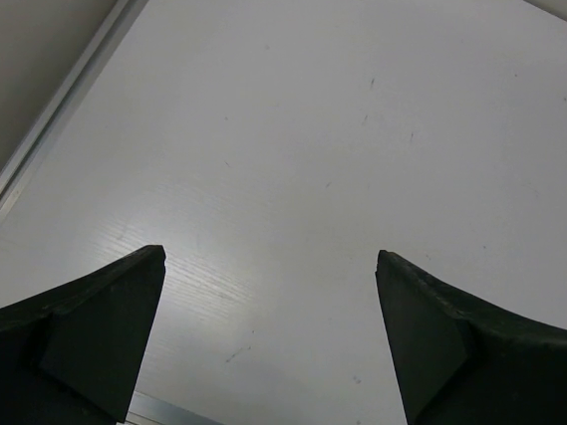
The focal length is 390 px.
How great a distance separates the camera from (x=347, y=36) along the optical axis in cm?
51.6

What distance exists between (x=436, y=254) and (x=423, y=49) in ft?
0.935

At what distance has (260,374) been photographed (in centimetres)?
38.4

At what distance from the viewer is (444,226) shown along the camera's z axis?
0.463 m

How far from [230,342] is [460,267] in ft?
0.901

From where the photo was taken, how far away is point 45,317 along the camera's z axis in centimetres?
7.9

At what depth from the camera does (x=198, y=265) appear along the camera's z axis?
40.1cm

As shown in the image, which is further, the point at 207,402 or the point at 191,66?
the point at 191,66

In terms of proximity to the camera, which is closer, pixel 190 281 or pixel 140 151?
pixel 190 281

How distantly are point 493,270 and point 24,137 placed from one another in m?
0.555

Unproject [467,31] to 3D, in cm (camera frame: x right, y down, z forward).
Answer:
(26.5, -26.1, 55.8)

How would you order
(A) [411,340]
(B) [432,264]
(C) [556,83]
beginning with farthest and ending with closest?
(C) [556,83], (B) [432,264], (A) [411,340]

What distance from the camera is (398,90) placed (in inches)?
19.93

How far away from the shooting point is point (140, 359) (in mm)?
126

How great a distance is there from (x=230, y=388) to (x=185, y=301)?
95 millimetres

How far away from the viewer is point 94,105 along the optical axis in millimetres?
428

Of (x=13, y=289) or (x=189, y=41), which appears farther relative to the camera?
(x=189, y=41)

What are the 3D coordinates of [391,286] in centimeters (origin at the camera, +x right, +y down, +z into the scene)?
(3.5, 2.4, 12.7)

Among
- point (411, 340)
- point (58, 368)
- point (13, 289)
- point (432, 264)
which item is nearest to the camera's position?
point (58, 368)

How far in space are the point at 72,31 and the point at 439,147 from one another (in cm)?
46.9

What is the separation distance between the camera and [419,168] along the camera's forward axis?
18.84 inches

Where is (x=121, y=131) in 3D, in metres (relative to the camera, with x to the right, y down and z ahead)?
(-0.177, -0.088, 0.425)

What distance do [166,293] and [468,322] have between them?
0.351 meters
